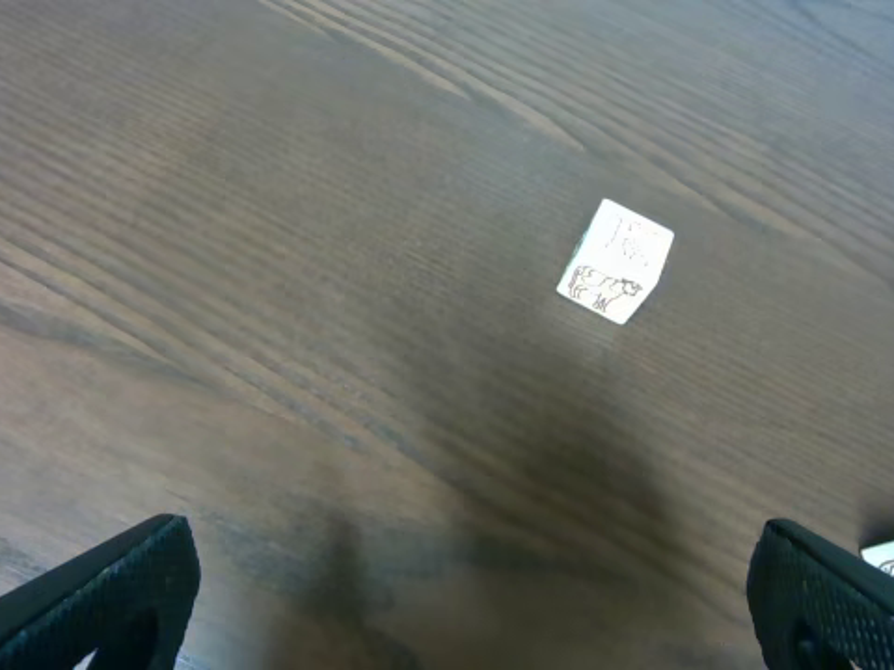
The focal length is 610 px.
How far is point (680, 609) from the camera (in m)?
0.189
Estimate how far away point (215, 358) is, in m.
0.197
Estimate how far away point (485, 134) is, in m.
0.279
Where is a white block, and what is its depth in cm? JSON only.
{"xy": [619, 259], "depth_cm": 21.8}
